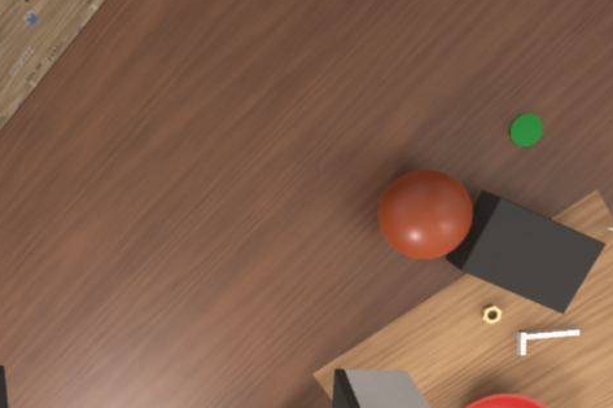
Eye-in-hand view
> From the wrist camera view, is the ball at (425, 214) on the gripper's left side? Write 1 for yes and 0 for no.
0
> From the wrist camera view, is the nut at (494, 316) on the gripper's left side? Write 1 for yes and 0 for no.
0
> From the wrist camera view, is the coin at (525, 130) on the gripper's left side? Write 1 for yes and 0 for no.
0
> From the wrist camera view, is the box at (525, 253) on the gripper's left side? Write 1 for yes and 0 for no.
0
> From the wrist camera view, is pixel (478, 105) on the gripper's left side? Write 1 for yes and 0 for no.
0
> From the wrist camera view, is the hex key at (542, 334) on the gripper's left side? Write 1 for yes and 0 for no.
0
